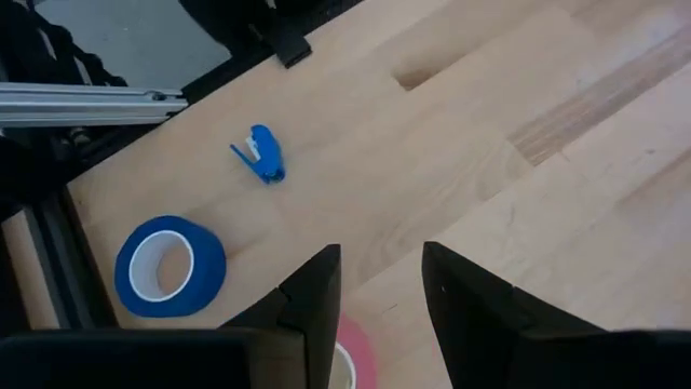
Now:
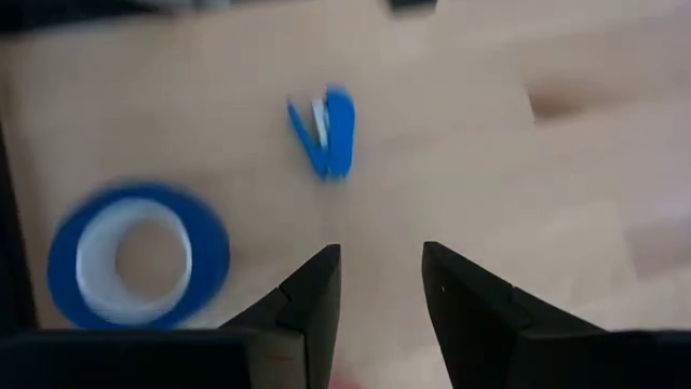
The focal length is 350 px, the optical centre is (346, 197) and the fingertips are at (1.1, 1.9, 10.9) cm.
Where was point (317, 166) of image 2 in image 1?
[262, 177]
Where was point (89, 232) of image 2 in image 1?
[134, 259]
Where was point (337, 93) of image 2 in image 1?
[257, 127]
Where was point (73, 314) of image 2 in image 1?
[134, 310]
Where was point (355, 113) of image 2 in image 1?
[273, 135]
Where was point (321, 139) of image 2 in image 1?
[255, 158]
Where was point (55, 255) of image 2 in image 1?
[117, 276]
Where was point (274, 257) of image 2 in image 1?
[253, 247]
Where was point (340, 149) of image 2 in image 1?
[269, 159]
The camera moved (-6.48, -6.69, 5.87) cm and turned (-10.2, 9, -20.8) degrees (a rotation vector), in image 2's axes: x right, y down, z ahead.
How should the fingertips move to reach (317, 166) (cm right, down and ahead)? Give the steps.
Same point in image 1: (262, 177)
Lens distortion: small
With the camera's turn undone = (262, 177) rotated by (10.2, -9, 20.8) degrees = (224, 70)
Disparity in y = 70 − 166 = -96 px
Pixels from centre = 70 − 197 = -127 px
Depth = (focal length × move down − pixels from centre × move ahead) ÷ disparity = (350 × (-6.69) − (-127) × 5.87) ÷ (-96) = (-2341.5 − (-745.49)) ÷ (-96) = -1596.01 ÷ (-96) = 16.6 cm
Right of the camera = (x − centre x) × depth ÷ focal length = (317 − 346) × 16.6 ÷ 350 = -1.4 cm
Down from the camera = (y − centre y) × depth ÷ focal length = (166 − 197) × 16.6 ÷ 350 = -1.5 cm
From the fingertips = (right, down, depth) − fingertips = (-1.4, -1.5, 16.6) − (1.1, 1.9, 10.9) = (-2.5, -3.4, 5.7) cm
Is that point where the fingertips would close? no
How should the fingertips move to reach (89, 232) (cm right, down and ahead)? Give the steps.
Same point in image 1: (134, 259)
Lens distortion: small
With the camera's turn undone = (134, 259) rotated by (10.2, -9, 20.8) degrees = (52, 101)
Disparity in y = 101 − 232 = -131 px
Pixels from centre = 101 − 197 = -96 px
Depth = (focal length × move down − pixels from centre × move ahead) ÷ disparity = (350 × (-6.69) − (-96) × 5.87) ÷ (-131) = (-2341.5 − (-563.52)) ÷ (-131) = -1777.98 ÷ (-131) = 13.6 cm
Right of the camera = (x − centre x) × depth ÷ focal length = (89 − 346) × 13.6 ÷ 350 = -10.0 cm
Down from the camera = (y − centre y) × depth ÷ focal length = (232 − 197) × 13.6 ÷ 350 = 1.4 cm
From the fingertips = (right, down, depth) − fingertips = (-10.0, 1.4, 13.6) − (1.1, 1.9, 10.9) = (-11.1, -0.5, 2.7) cm
Is that point where the fingertips would close? no
